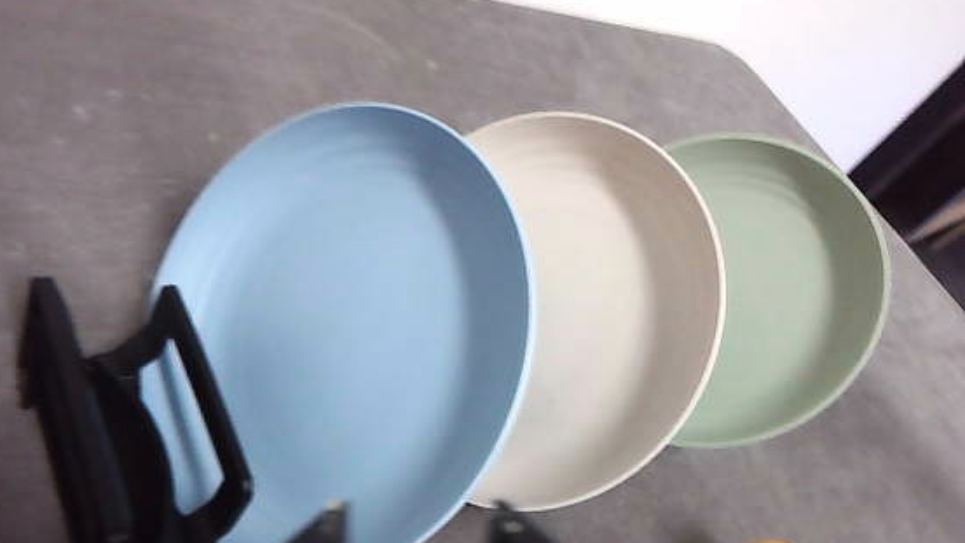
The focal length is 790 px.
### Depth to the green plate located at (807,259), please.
492 mm, roughly.

